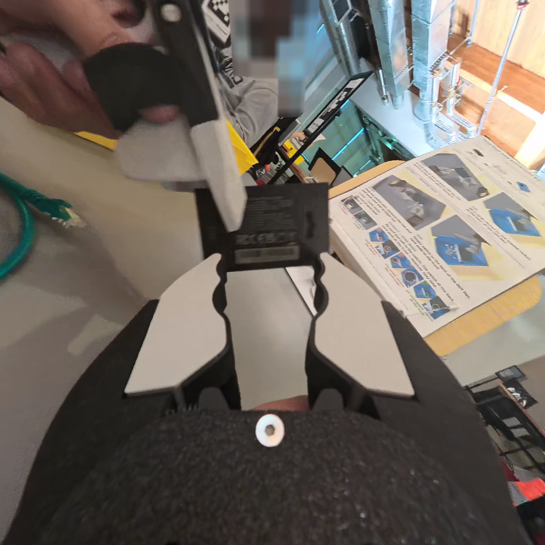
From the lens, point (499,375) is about 376.3 centimeters away.
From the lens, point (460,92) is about 396.1 centimeters away.
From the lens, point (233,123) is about 94.9 centimeters away.
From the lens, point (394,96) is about 448.4 centimeters away.
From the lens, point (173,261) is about 25.5 centimeters away.
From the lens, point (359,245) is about 39.9 centimeters away.
